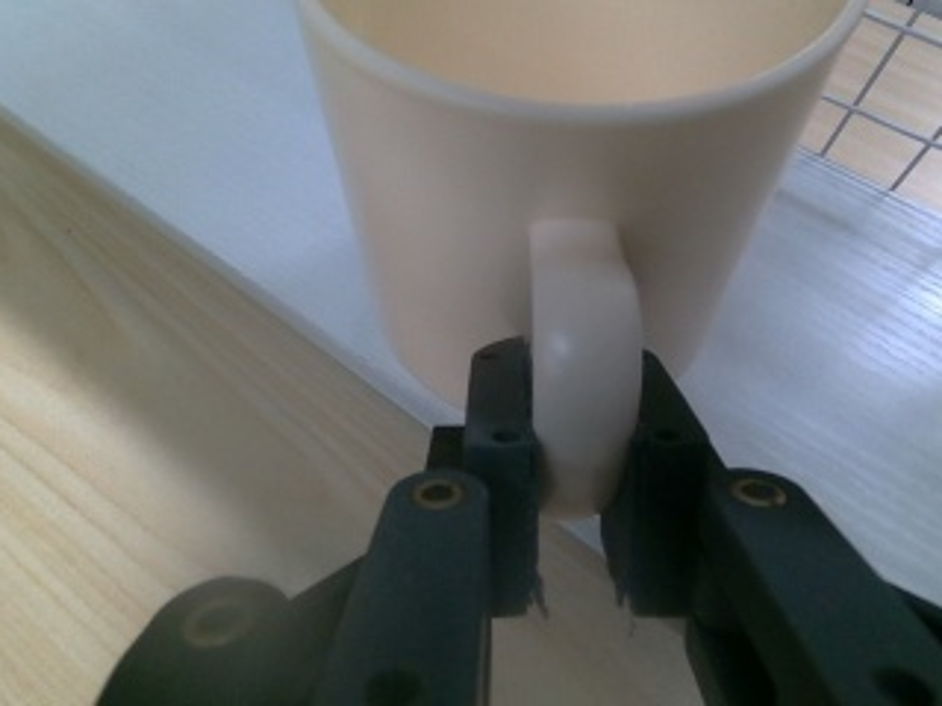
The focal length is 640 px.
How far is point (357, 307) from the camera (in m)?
0.167
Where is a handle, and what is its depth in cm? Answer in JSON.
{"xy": [587, 313], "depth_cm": 7.2}
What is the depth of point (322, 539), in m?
0.150
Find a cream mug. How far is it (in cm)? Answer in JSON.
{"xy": [566, 130], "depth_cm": 7.1}
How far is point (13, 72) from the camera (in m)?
0.204
